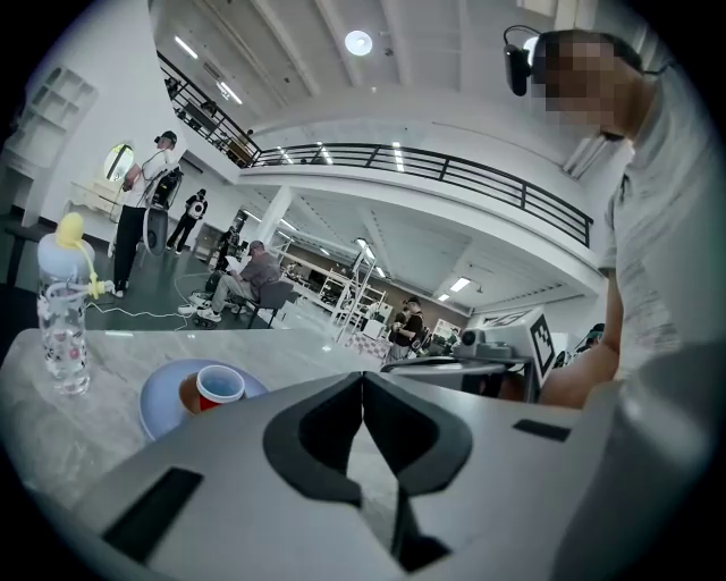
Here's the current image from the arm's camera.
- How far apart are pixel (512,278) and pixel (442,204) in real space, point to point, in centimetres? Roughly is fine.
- It's about 228 centimetres.
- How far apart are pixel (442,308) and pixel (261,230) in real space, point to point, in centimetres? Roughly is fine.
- It's about 513 centimetres.
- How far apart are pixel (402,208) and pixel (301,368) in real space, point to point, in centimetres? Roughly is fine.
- It's about 225 centimetres.
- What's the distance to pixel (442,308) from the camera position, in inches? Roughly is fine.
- Around 195 inches.
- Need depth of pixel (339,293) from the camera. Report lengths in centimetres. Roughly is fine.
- Roughly 243 centimetres.
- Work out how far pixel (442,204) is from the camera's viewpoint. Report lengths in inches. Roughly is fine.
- Roughly 76 inches.
